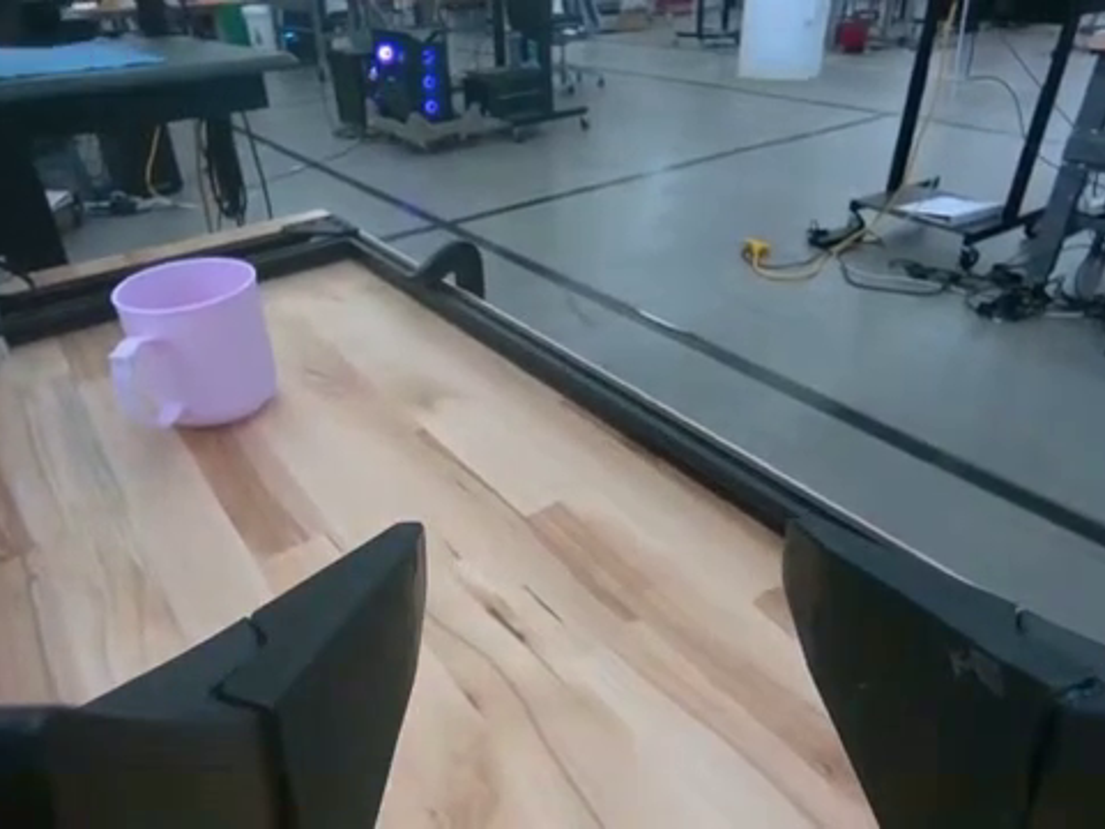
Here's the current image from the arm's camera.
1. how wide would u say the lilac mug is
9.7 cm
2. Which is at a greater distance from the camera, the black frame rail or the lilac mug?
The black frame rail
